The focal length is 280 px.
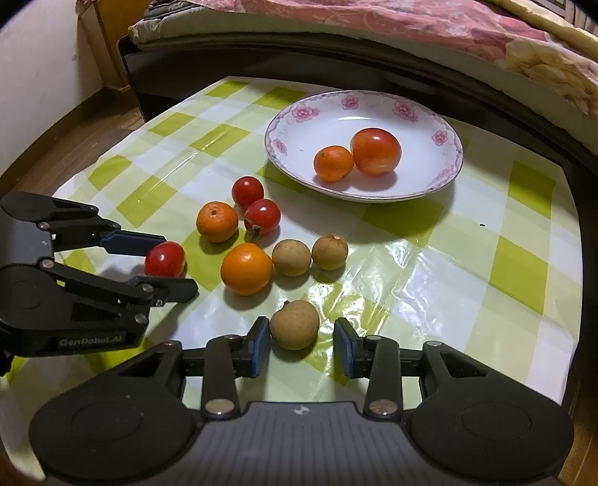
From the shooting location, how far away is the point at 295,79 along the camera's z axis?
361mm

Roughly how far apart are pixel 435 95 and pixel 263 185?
22.6cm

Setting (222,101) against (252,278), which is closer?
(252,278)

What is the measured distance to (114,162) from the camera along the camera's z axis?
30.2cm

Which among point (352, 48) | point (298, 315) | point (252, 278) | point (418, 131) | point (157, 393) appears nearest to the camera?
point (157, 393)

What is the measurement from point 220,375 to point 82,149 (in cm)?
139.5

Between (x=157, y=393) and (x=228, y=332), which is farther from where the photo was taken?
(x=228, y=332)

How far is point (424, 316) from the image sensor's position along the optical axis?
168mm

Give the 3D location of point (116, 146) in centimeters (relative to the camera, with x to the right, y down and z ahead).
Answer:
(-27.7, -17.0, 32.5)

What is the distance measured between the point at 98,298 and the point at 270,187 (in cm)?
17.4

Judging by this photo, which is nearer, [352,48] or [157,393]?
[157,393]

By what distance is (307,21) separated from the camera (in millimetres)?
262

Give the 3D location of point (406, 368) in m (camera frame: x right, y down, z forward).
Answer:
(0.039, 0.040, 0.093)

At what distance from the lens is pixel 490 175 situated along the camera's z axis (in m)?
0.23

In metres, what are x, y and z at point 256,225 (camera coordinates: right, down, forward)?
(-0.032, -0.024, 0.199)

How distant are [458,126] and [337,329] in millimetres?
277

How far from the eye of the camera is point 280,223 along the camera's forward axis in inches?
8.77

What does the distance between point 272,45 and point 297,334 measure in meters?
0.43

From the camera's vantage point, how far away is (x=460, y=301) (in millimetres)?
170

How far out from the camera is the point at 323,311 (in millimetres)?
180

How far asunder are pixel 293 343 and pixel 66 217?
17.5 centimetres

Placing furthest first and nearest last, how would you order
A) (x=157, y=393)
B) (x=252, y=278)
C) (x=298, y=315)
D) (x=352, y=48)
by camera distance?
(x=352, y=48) > (x=252, y=278) > (x=298, y=315) > (x=157, y=393)

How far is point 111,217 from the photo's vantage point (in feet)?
0.81
